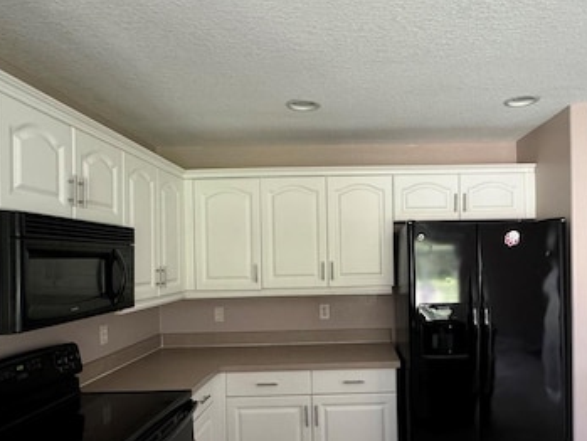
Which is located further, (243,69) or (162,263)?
(162,263)

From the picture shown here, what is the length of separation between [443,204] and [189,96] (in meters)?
1.72

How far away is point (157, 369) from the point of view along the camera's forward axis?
107 inches

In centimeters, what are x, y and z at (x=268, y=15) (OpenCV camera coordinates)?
(-7, -71, 165)

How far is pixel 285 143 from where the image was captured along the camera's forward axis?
335cm

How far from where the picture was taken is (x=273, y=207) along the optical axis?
121 inches

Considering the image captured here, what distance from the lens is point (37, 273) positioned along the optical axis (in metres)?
1.60

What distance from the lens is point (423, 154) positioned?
3309 millimetres

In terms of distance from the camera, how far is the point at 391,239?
9.70 ft

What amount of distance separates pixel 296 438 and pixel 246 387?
0.45 metres

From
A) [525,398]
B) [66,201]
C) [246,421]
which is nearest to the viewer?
[66,201]

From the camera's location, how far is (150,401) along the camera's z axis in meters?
2.08

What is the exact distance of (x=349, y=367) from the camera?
8.60ft

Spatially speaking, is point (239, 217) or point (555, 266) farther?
point (239, 217)

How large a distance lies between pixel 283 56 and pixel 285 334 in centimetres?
206

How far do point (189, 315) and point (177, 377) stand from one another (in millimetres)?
933

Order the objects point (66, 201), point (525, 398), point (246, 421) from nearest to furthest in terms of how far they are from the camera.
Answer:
point (66, 201) < point (525, 398) < point (246, 421)

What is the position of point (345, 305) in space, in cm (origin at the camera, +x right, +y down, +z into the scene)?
(42, 66, 327)

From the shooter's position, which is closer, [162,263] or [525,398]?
[525,398]

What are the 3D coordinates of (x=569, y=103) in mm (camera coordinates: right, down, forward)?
(1576, -657, 2366)

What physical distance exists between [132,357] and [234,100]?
1.78m

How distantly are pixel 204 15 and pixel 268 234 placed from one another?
1631mm

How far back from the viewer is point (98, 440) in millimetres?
1658
